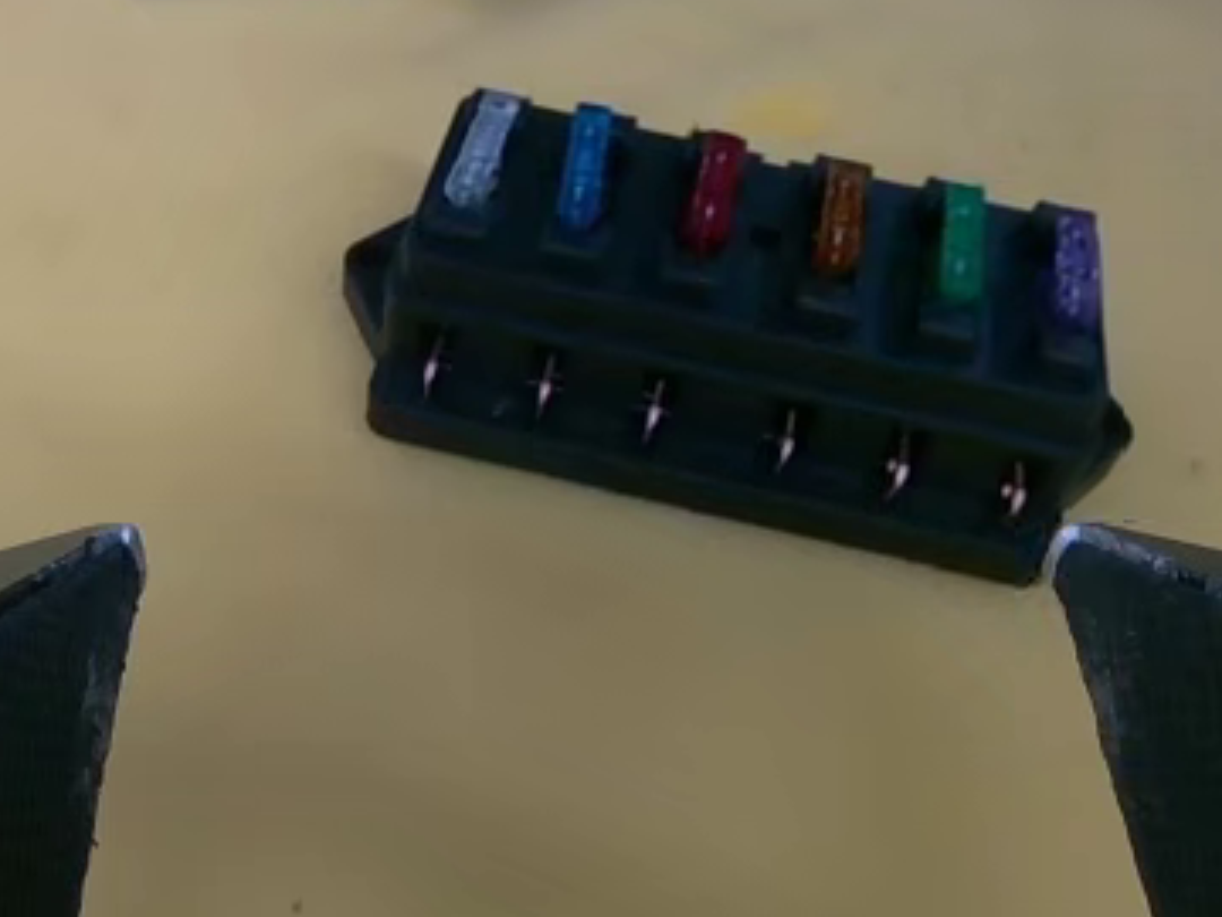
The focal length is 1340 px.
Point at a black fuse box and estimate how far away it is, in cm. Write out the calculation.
Pixel: (891, 402)
Opposite edges: (701, 506), (780, 166)
Size in the image = sqrt((780 - 701)**2 + (506 - 166)**2) = 349 px
Actual size ~ 4.6 cm
Distance = focal length * actual size / size in the image = 1340 * 4.6 / 349 = 17.7 cm
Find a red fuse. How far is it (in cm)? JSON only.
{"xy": [711, 212], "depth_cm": 16.5}
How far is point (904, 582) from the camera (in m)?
0.171
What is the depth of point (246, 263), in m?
0.190
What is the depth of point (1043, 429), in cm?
16.0
